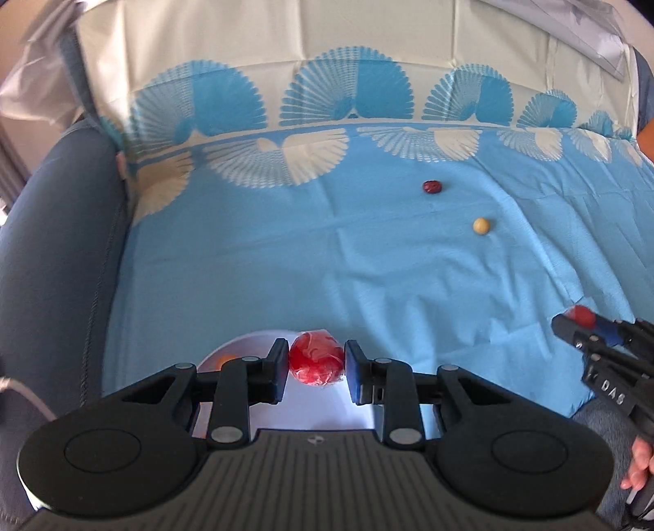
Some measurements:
<question>Camera-to-white plate near (245, 342) range in cm? Just the number.</question>
<answer>31.1</answer>
<question>Distance of the wrapped red fruit near (315, 362) from the lens in cm? Just the number.</question>
<answer>13.4</answer>
<question>Tell me how far into the scene the surface at (344, 83) sits, measured from the camera. (in cm) Just the number.</question>
<answer>48.5</answer>
<question>Is the surface at (286, 112) more than 100 cm from where the picture was taken? Answer yes or no.</question>
<answer>no</answer>
<question>Looking at this photo, what's the depth of the surface at (254, 251) in cm? Just the number.</question>
<answer>41.1</answer>
